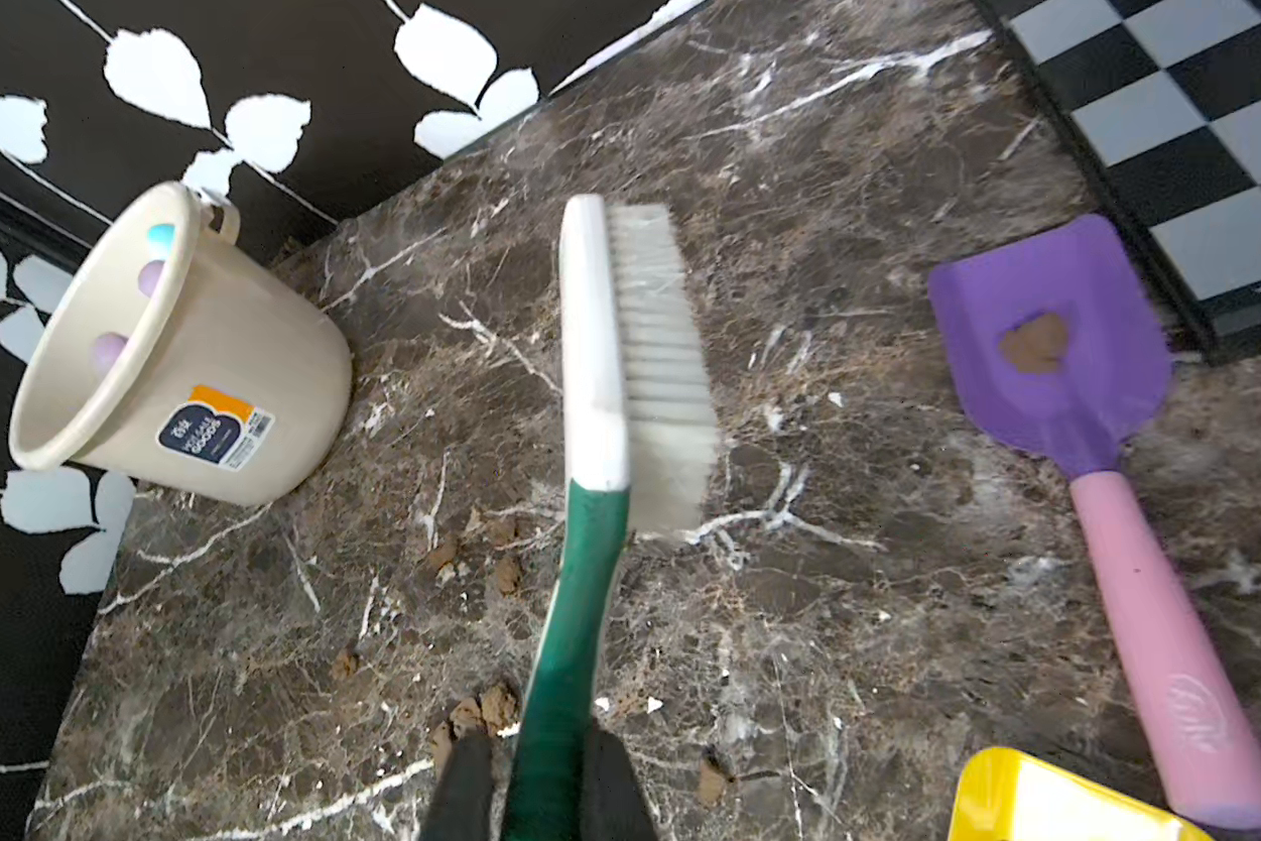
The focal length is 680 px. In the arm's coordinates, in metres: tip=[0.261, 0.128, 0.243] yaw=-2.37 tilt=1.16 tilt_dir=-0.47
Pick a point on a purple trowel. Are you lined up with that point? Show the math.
Purple trowel: pixel (1060, 346)
Spot straight below the gripper: (535, 758)
Error right in the image ≈ 0.100 m
Error up in the image ≈ 0.148 m
Image right, in the arm's axes = (cos(yaw), sin(yaw)) = (cos(-2.37), sin(-2.37)) = (-0.717, -0.697)
Image up, in the arm's axes = (-sin(yaw), cos(yaw)) = (0.697, -0.717)
Move = error right × image right + error up × image up = 0.100 × (-0.717, -0.697) + 0.148 × (0.697, -0.717) = (0.031, -0.176) m
Target = tip + move = (0.261, 0.128) + (0.031, -0.176) = (0.292, -0.048) m
Distance to move = √(0.031² + (-0.176)²) = 0.179 m
Lined up (within 0.02 m)? 0.179 ≥ 0.02, so no
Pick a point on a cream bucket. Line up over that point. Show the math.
Cream bucket: pixel (222, 379)
Spot straight below the gripper: (535, 758)
Error right in the image ≈ -0.348 m
Error up in the image ≈ 0.244 m
Image right, in the arm's axes = (cos(yaw), sin(yaw)) = (cos(-2.37), sin(-2.37)) = (-0.717, -0.697)
Image up, in the arm's axes = (-sin(yaw), cos(yaw)) = (0.697, -0.717)
Move = error right × image right + error up × image up = -0.348 × (-0.717, -0.697) + 0.244 × (0.697, -0.717) = (0.420, 0.068) m
Target = tip + move = (0.261, 0.128) + (0.420, 0.068) = (0.681, 0.196) m
Distance to move = √(0.420² + 0.068²) = 0.425 m
Lined up to begin with (within 0.02 m)? 0.425 ≥ 0.02, so no
